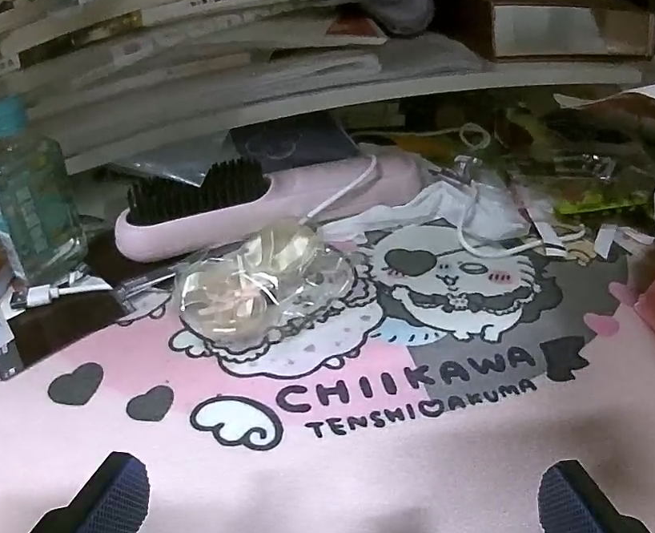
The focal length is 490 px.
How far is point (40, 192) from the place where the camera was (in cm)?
24.5

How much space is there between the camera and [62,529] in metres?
0.071

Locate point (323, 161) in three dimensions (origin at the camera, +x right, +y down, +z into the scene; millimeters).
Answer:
(-2, -69, 317)

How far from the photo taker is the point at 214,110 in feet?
0.936

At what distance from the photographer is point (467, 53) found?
32.0 centimetres

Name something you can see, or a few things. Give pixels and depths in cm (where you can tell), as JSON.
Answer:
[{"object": "clear plastic packet", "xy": [259, 283]}, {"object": "pink brush", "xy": [251, 207], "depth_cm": 27.7}, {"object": "pink mat", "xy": [19, 499], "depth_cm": 15.6}]

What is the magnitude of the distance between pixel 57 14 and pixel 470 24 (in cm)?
30.9

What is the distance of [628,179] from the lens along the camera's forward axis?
10.06 inches

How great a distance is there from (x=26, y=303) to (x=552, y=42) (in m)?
0.398

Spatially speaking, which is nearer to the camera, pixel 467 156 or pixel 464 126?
pixel 467 156

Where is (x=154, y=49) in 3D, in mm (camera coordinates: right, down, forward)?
(-112, -144, 285)

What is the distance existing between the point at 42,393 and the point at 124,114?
0.582ft

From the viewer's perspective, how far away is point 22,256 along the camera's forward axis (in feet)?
0.801

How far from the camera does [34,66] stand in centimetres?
30.2

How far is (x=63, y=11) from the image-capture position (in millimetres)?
287

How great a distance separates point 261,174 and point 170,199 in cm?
5.5

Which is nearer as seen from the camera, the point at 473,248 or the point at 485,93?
the point at 473,248

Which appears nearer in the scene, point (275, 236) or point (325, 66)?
point (275, 236)
